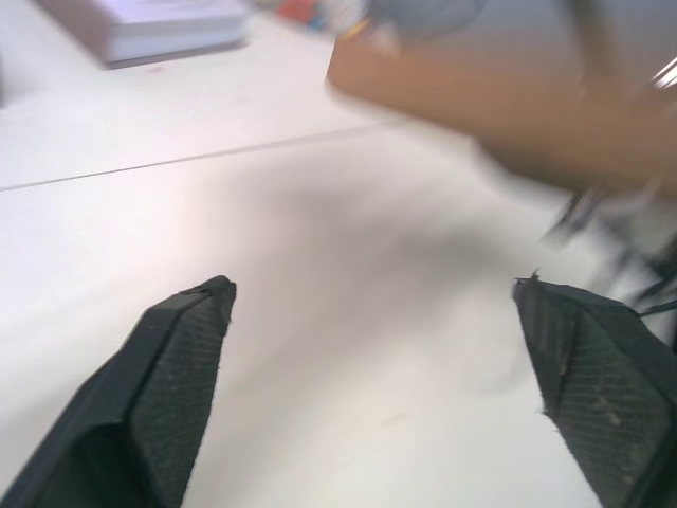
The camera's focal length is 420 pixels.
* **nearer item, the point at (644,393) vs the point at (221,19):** the point at (644,393)
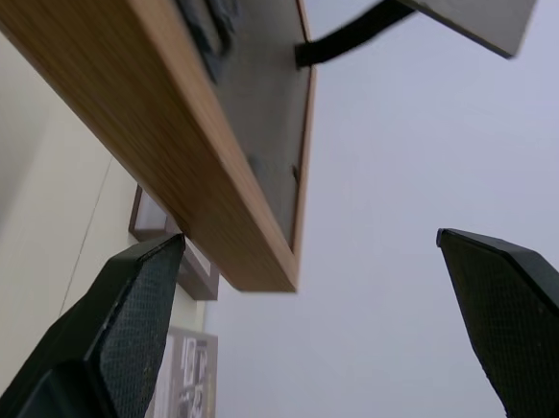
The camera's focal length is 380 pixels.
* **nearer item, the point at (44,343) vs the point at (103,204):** the point at (44,343)
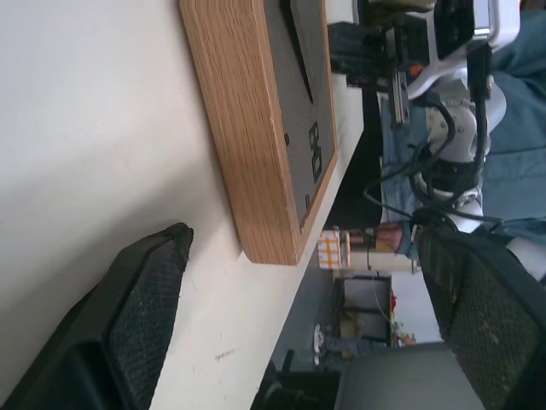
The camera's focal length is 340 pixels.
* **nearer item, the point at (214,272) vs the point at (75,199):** the point at (75,199)
